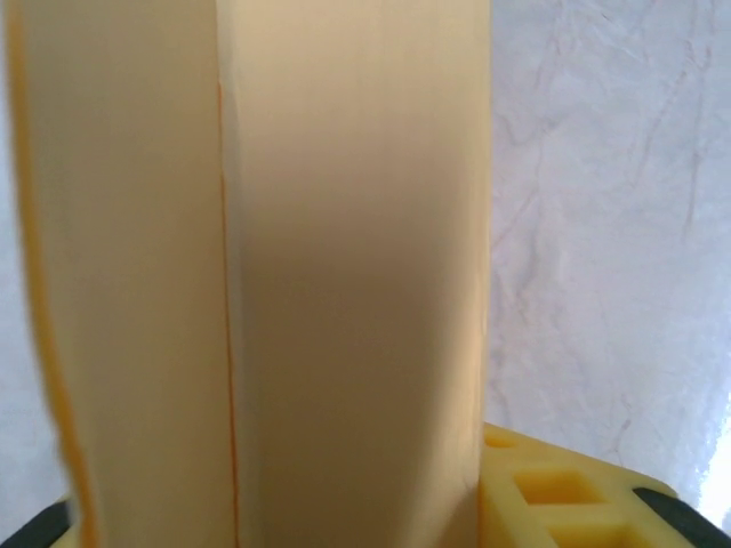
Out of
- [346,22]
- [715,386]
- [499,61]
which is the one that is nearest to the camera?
[346,22]

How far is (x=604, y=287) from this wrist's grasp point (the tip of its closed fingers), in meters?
0.111

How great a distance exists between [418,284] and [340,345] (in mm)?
14

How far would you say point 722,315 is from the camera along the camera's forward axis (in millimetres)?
145

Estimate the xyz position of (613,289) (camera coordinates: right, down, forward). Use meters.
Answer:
(0.089, 0.005, 0.156)

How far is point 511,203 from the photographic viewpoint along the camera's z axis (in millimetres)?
167

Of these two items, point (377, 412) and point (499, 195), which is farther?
point (499, 195)

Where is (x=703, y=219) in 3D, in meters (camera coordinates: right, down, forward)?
(0.113, -0.018, 0.146)

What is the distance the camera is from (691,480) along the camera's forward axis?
149 millimetres

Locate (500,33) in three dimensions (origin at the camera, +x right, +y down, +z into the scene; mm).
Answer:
(53, -90, 166)

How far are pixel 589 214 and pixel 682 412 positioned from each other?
74 mm

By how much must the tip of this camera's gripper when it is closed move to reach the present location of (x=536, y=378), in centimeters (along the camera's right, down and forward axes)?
(6.5, 0.3, 7.3)

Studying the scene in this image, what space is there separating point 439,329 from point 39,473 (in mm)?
295

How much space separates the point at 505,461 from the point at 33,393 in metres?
0.285

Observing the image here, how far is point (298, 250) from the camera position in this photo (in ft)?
0.208

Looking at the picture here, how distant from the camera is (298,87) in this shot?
6.2cm

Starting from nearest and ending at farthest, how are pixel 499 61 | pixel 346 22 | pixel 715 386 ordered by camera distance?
pixel 346 22 → pixel 715 386 → pixel 499 61

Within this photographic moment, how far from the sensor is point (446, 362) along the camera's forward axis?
65 mm

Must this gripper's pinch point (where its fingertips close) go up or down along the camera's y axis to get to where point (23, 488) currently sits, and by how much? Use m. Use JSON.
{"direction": "down", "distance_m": 0.090}

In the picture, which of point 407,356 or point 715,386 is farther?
point 715,386

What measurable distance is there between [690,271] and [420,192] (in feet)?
0.435

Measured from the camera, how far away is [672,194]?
0.149 m

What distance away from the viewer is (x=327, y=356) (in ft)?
0.212

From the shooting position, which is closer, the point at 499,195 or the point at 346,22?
the point at 346,22

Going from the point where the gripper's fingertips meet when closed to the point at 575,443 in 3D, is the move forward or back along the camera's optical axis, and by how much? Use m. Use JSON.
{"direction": "forward", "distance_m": 0.068}

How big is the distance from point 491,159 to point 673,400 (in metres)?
0.105

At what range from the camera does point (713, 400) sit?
0.481 feet
